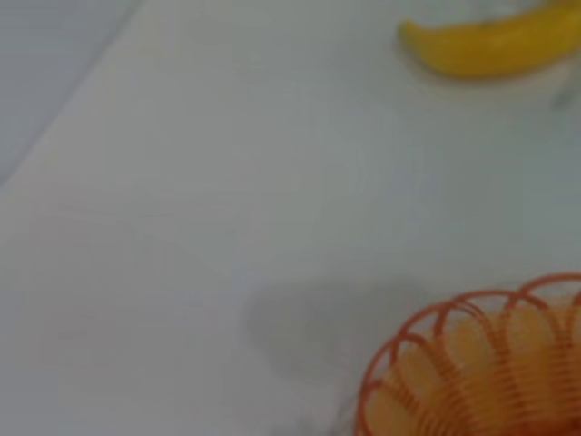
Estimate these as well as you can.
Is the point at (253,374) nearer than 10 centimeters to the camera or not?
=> No
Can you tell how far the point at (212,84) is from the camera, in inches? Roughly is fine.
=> 18 inches
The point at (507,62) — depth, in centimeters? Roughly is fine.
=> 39 centimeters
